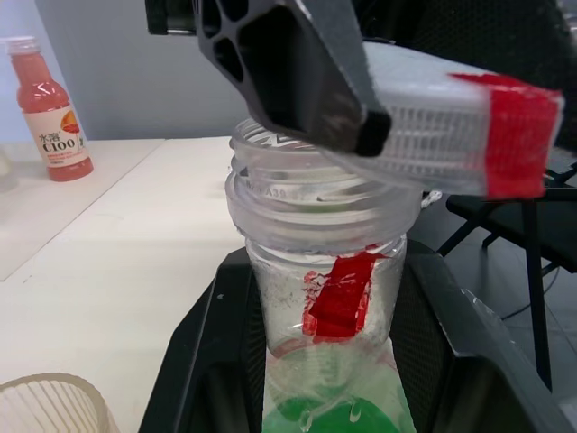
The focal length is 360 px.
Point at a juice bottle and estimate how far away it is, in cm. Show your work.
Location: (42, 99)
Edge pixels: (25, 116), (68, 98)
Apparent size = sqrt((68 - 25)**2 + (116 - 98)**2) = 47 px
Real size ~ 6.1 cm
Depth = focal length * real size / apparent size = 360 * 6.1 / 47 = 46.7 cm
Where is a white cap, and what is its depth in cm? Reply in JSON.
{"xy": [22, 44], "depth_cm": 45.7}
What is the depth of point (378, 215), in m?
0.062
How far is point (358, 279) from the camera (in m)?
0.063
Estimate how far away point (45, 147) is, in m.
0.497
